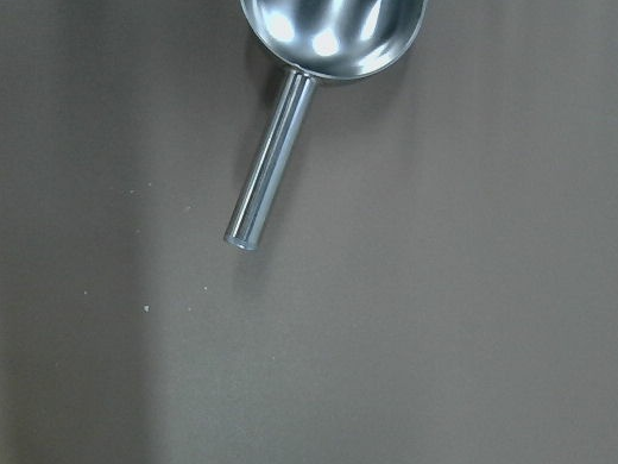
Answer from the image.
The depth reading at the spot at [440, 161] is 34 cm.
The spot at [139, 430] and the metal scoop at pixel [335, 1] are 29 cm apart.
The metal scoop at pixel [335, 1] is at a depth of 30 cm.
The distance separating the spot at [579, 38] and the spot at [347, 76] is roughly 17 cm.
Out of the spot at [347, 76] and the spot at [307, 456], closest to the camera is the spot at [347, 76].
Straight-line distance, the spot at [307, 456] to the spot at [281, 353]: 7 cm.
